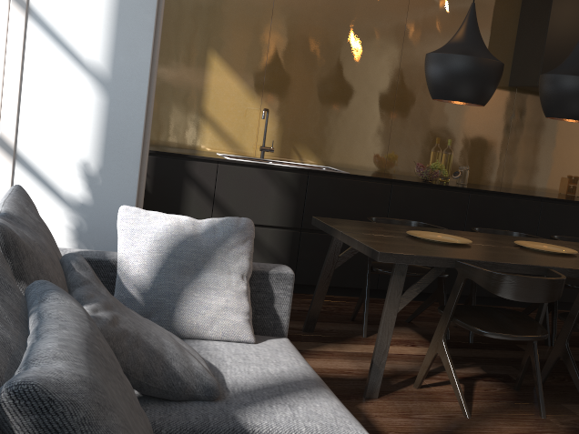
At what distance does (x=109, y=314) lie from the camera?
2074 mm

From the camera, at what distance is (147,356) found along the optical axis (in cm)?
210

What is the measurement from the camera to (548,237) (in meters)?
6.13

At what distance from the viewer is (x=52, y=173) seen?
3.11m

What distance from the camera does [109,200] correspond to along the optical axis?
10.4 feet

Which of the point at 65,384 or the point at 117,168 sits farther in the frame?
the point at 117,168

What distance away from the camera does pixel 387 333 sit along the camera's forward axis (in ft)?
12.0

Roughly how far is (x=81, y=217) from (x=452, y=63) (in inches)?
77.1

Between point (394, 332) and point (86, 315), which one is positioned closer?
point (86, 315)

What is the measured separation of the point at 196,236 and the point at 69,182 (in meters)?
0.64

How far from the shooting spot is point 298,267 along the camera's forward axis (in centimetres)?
566

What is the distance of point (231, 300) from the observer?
274 cm

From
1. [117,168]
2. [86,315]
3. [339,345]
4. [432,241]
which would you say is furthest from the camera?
[339,345]

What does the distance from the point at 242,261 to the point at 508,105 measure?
4456 millimetres

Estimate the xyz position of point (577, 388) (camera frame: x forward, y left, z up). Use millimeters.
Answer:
(3817, -1403, -839)

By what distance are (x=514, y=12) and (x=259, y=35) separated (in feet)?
7.10

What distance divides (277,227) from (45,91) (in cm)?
272

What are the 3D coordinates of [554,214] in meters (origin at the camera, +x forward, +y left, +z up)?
(6.12, -2.06, 0.02)

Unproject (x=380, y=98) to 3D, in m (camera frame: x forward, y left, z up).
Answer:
(6.37, -0.73, 0.94)

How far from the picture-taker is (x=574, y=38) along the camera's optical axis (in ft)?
20.3

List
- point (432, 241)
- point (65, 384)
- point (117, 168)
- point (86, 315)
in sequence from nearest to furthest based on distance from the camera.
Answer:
point (65, 384)
point (86, 315)
point (117, 168)
point (432, 241)

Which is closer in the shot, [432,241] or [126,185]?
[126,185]

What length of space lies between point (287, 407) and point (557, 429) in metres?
1.83
